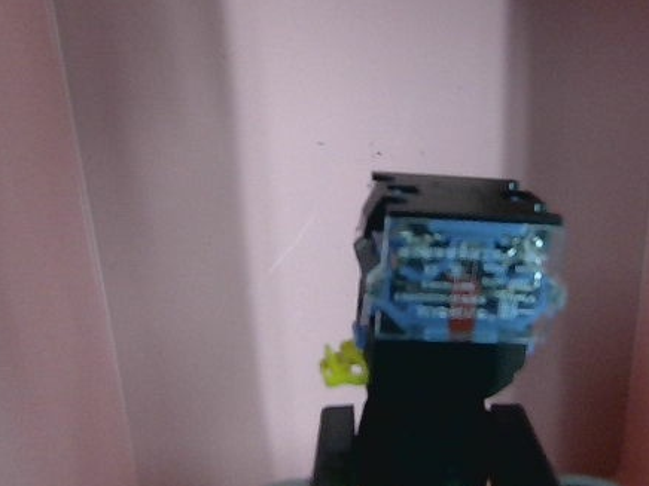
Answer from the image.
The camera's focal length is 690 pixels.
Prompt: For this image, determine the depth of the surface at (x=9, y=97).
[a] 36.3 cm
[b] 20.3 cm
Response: b

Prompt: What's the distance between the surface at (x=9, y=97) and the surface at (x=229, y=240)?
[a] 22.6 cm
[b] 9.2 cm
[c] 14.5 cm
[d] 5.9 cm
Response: b

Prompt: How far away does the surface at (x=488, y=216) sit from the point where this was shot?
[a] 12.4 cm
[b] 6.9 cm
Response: a

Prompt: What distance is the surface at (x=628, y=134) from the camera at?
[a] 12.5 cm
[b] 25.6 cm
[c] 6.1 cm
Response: b

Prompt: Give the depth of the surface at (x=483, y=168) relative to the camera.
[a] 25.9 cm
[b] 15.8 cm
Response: a

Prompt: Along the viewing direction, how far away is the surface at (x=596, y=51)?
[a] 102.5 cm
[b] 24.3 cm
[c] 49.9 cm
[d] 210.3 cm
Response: b

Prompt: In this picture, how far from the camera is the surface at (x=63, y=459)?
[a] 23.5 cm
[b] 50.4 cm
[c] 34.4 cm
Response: a

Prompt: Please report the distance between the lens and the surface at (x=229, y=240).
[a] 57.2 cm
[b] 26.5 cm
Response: b

